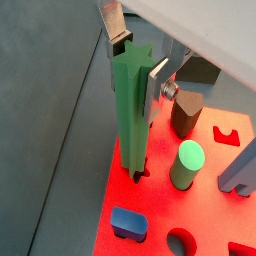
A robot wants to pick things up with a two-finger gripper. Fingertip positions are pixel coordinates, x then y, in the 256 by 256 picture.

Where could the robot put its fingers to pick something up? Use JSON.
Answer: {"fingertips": [[125, 250], [132, 206]]}

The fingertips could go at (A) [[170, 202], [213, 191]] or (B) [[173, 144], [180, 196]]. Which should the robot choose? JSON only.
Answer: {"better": "B", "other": "slips"}

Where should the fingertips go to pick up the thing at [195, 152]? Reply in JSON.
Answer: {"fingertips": [[167, 154], [201, 184]]}

